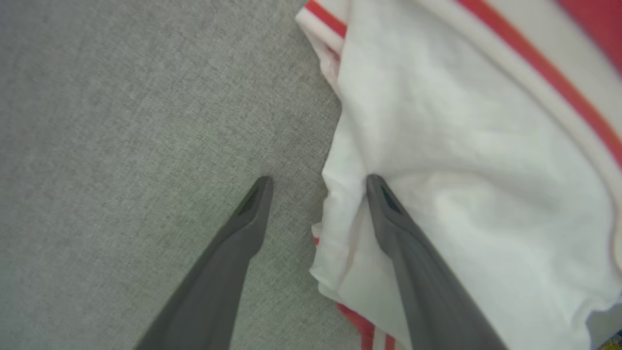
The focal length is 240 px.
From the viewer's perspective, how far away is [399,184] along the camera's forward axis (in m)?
0.094

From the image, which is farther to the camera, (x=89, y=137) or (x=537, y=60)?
(x=89, y=137)

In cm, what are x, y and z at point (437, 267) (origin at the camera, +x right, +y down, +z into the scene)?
(3.4, 2.7, 6.3)

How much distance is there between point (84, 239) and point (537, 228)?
19.9cm

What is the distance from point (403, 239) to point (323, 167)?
3.9 cm

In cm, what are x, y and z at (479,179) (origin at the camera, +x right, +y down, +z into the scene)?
(6.2, 0.4, 8.6)

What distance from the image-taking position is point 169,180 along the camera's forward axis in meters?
0.101

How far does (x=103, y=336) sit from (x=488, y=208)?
0.667 ft

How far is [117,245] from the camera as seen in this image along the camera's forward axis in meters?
0.110

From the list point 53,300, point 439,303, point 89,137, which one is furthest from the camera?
point 53,300

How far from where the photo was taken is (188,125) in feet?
0.313

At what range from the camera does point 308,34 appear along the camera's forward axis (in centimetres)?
8.4

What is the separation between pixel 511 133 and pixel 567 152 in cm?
2.3

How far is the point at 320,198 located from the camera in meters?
0.099

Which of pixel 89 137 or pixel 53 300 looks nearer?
pixel 89 137

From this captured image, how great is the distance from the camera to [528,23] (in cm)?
7.7

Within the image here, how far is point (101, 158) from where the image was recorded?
3.98 inches

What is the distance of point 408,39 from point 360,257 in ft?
0.273

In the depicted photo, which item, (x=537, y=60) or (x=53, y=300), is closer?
(x=537, y=60)

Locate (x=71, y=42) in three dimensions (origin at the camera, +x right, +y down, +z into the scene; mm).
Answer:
(-99, -52, 92)

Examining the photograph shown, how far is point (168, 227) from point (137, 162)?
0.032m

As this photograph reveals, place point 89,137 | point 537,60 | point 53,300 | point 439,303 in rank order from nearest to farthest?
point 439,303, point 537,60, point 89,137, point 53,300

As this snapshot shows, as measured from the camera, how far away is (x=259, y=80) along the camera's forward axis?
90 mm
